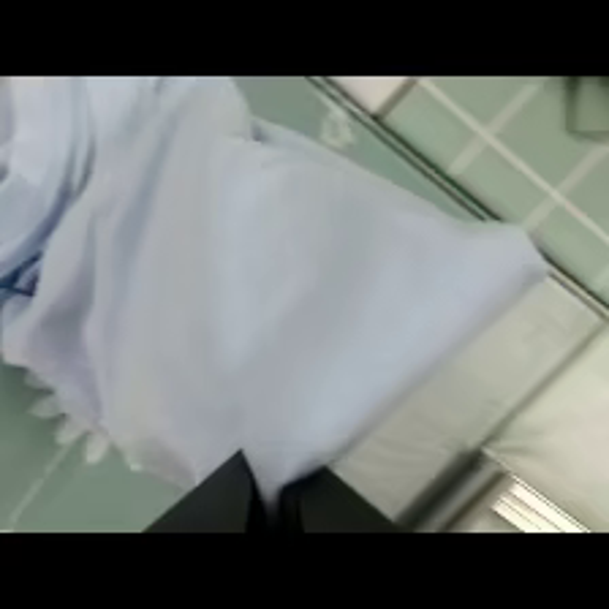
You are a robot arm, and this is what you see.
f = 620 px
Q: What's the depth of the point at (55, 148) in this frame? I need it in mm. No need to be exact. Answer in a sentence.
A: That's 357 millimeters.
Q: So how far away from us is the point at (88, 501) in this picture? I need it in mm. No need to be exact. Tell me briefly.
A: About 399 millimeters.
Q: is the camera less than 800 millimeters away from the point at (25, 392)
Return a boolean.
A: True
Q: Find the distance between the point at (44, 498) and the camera. I need it in mm. No need to be exact. Tell me briefly.
A: 398 millimeters.
Q: What's the range from the camera to the point at (44, 439)? I need it in mm. No need to be exact. Tell me briefly.
A: 393 millimeters.
Q: What depth does the camera see the point at (25, 142) at? I need it in mm. No need to be exact. Answer in a sentence.
A: I'd say 358 millimeters.
Q: Work out how far the point at (99, 482) is from the camera's viewpoint. I need it in mm. No need to be exact. Tell me briefly.
A: Close to 396 millimeters.
